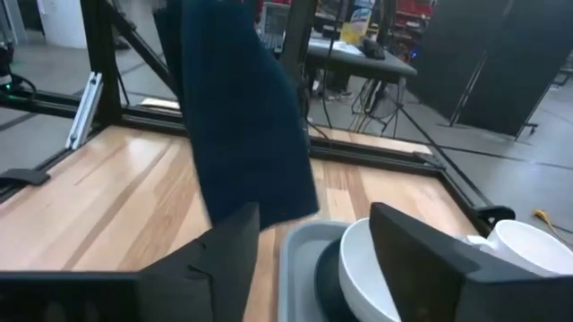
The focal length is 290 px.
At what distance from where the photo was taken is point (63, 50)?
138.05 inches

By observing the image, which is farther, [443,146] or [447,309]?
[443,146]

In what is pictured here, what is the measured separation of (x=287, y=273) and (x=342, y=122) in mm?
2807

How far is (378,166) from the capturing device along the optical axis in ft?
2.133

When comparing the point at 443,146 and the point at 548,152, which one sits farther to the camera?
the point at 548,152

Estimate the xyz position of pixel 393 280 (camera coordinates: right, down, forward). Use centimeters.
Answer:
(3.2, 3.6, 8.8)

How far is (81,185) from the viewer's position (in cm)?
43.5

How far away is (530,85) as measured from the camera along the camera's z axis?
3.398m

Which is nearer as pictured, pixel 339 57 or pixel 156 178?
pixel 156 178

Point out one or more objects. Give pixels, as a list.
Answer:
- bowl (376,267)

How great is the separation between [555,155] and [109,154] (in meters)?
4.743

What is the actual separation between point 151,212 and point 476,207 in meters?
0.568

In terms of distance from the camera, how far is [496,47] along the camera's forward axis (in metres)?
3.305

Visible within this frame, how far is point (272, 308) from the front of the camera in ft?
1.057

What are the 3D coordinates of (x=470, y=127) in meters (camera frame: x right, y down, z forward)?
(2.419, -0.476, 3.836)

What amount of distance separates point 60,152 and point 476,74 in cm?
412.3

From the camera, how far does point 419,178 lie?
2.114ft

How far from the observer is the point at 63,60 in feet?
10.590
